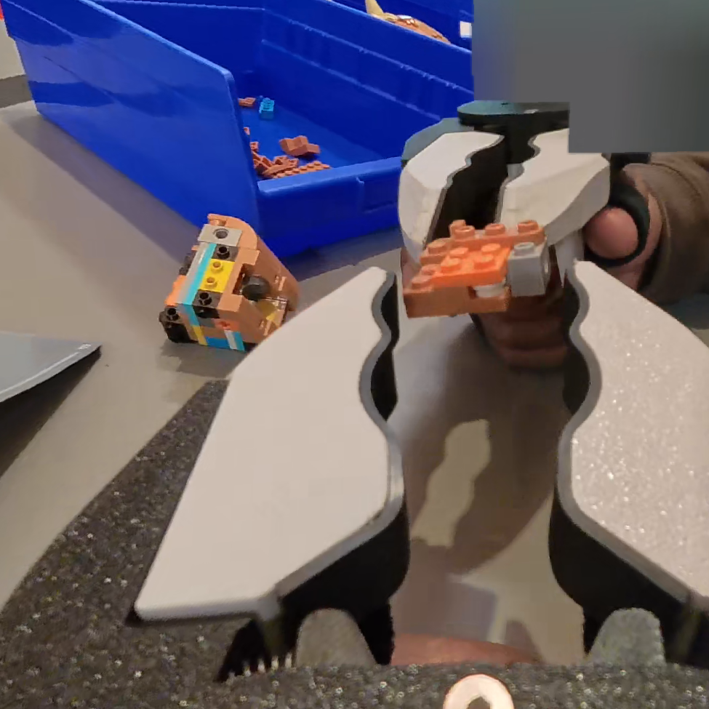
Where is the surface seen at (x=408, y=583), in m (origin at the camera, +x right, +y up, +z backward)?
(0.021, -0.072, -0.193)

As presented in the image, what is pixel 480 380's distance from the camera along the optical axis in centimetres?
27.3

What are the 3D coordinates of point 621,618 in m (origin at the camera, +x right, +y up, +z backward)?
(0.028, -0.027, -0.057)

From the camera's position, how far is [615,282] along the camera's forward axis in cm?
10.7

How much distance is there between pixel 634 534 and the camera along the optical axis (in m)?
0.065

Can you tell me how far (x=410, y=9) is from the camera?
30.89 inches

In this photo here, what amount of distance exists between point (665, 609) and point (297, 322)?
7.5 cm

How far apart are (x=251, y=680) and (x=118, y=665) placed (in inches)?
0.62

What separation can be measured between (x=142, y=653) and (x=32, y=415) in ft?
0.655

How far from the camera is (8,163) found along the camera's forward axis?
41.3 cm

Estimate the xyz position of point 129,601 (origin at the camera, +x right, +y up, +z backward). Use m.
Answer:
(-0.022, -0.026, -0.072)

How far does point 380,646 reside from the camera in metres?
0.176

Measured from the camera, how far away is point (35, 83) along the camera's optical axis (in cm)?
46.1

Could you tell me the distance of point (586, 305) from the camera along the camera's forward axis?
0.338 feet

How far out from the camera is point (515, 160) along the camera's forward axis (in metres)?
0.228
